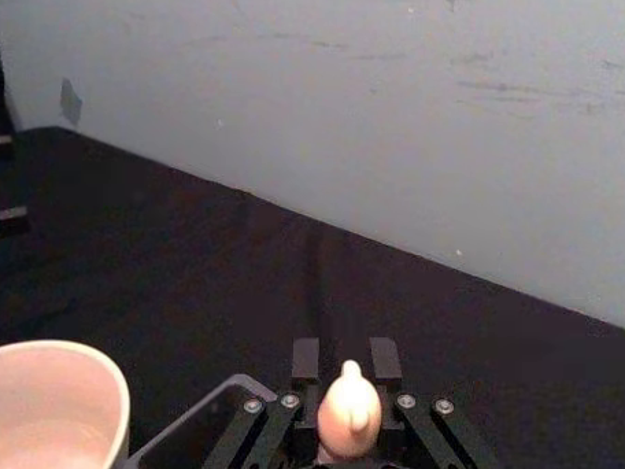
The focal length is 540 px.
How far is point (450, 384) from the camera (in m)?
0.35
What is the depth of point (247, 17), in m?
0.51
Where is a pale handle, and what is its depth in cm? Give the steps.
Location: (350, 410)
Edge pixels: (318, 410), (381, 410)
Apparent size = 381 - 318 = 63 px
Real size ≈ 1.6 cm
Distance = focal length · real size / apparent size = 540 · 1.6 / 63 = 13.7 cm
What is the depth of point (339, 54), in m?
0.46
